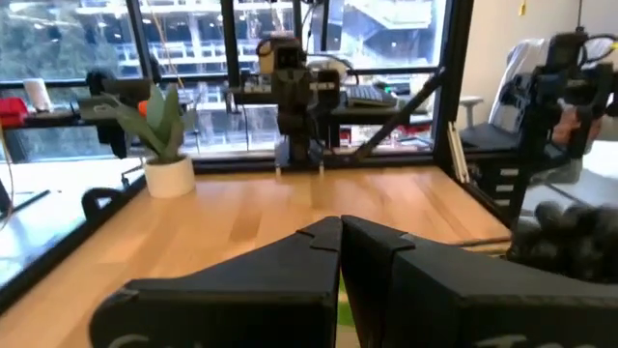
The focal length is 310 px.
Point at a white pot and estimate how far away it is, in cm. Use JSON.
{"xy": [170, 178], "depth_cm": 64.4}
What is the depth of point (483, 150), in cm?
86.9
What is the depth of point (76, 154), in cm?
285.8
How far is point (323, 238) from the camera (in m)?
0.08
